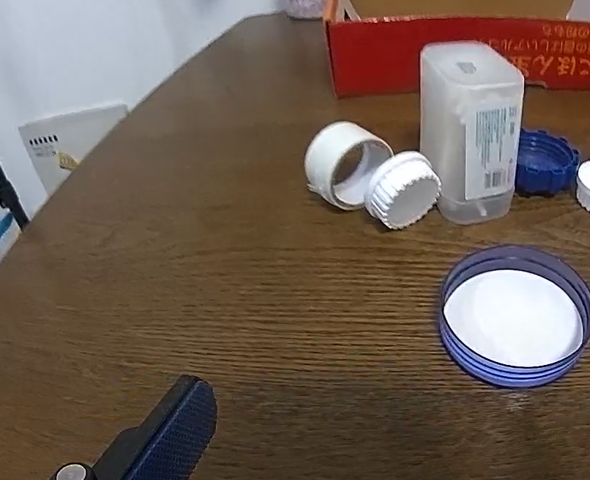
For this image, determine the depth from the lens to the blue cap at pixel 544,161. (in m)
0.239 metres
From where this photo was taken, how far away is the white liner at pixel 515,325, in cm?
16.8 centimetres
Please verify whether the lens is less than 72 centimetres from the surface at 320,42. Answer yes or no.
yes
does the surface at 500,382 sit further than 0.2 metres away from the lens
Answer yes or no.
no
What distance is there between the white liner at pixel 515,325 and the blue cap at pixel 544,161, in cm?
12.5 centimetres
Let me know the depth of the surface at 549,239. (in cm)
20.7 centimetres
